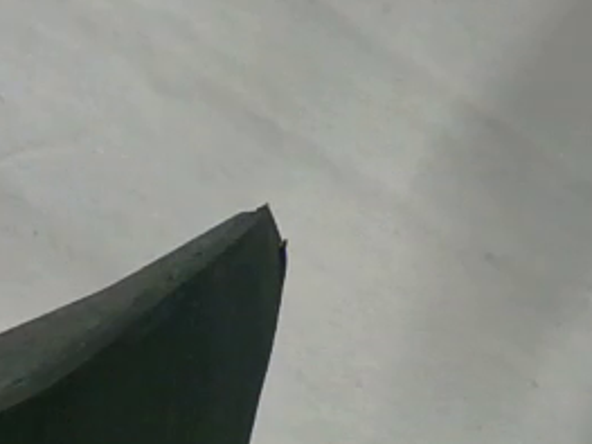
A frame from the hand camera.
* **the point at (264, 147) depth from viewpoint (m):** 0.212
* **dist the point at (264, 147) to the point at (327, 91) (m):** 0.018
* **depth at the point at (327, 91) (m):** 0.205
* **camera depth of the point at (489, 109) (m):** 0.197
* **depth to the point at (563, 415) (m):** 0.209
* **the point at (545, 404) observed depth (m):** 0.210
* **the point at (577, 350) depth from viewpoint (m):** 0.205
